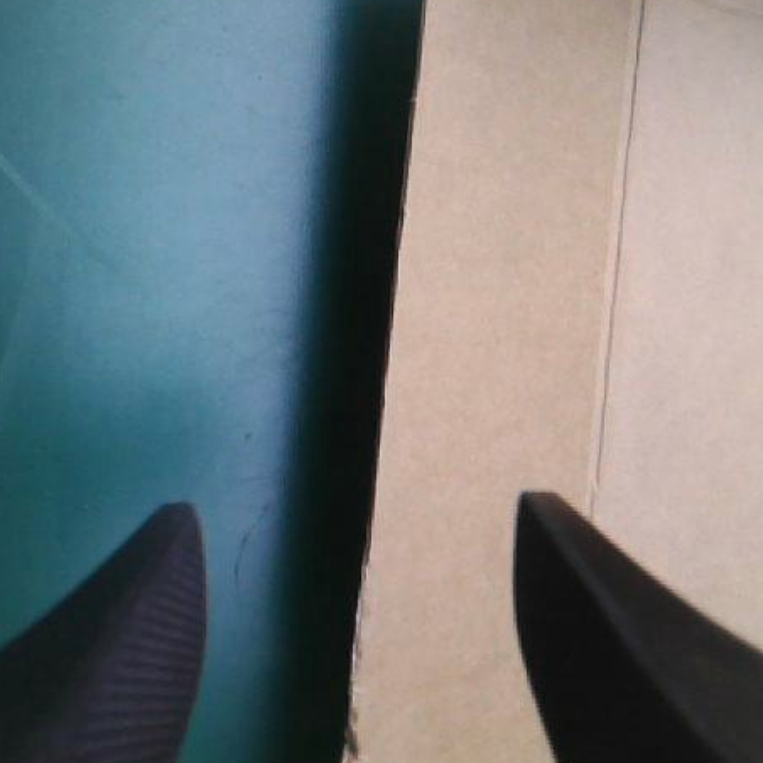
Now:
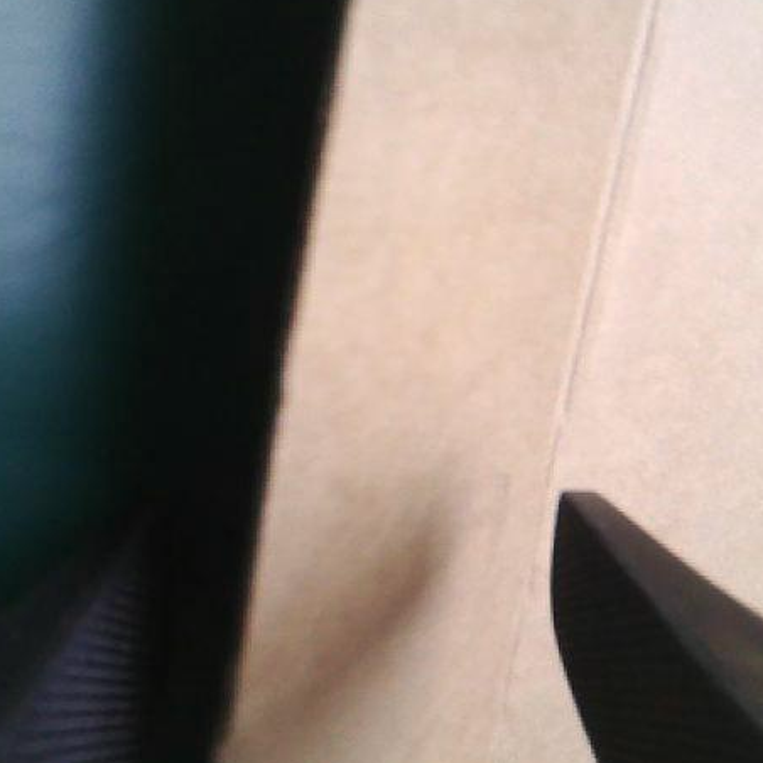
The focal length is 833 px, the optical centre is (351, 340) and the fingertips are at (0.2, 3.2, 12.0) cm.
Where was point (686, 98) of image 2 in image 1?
[657, 283]
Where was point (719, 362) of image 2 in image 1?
[731, 466]
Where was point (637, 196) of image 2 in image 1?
[630, 348]
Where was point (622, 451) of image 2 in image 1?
[651, 519]
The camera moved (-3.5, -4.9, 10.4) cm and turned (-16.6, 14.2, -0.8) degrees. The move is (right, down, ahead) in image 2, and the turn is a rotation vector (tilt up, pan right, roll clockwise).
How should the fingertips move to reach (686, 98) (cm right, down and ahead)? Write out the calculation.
Same point in image 1: (657, 283)
Lens distortion: small
Without the rotation = (657, 283) rotated by (16.6, -14.2, 0.8) degrees = (451, 41)
Shift in x = 451 - 686 = -235 px
Pixels from centre = 451 - 351 = 100 px
Depth = (focal length · move right - pixels from centre · move ahead) / shift = (833 · (-3.5) - 100 · 10.4) / (-235) = (-2915.5 - 1040) / (-235) = -3955.5 / (-235) = 16.8 cm
Right of the camera = (x - centre x) · depth / focal length = (686 - 351) · 16.8 / 833 = 6.8 cm
Down from the camera = (y - centre y) · depth / focal length = (98 - 340) · 16.8 / 833 = -4.9 cm
From the fingertips = (right, down, depth) - fingertips = (6.8, -4.9, 16.8) - (0.2, 3.2, 12.0) = (6.6, -8.1, 4.8) cm
Between the fingers? no
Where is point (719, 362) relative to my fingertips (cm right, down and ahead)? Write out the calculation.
Same point in image 1: (731, 466)
Lens distortion: small
Without the rotation = (731, 466) rotated by (16.6, -14.2, 0.8) degrees = (501, 225)
Shift in x = 501 - 719 = -218 px
Pixels from centre = 501 - 351 = 150 px
Depth = (focal length · move right - pixels from centre · move ahead) / shift = (833 · (-3.5) - 150 · 10.4) / (-218) = (-2915.5 - 1560) / (-218) = -4475.5 / (-218) = 20.5 cm
Right of the camera = (x - centre x) · depth / focal length = (719 - 351) · 20.5 / 833 = 9.1 cm
Down from the camera = (y - centre y) · depth / focal length = (362 - 340) · 20.5 / 833 = 0.5 cm
From the fingertips = (right, down, depth) - fingertips = (9.1, 0.5, 20.5) - (0.2, 3.2, 12.0) = (8.9, -2.7, 8.5) cm
Between the fingers? no
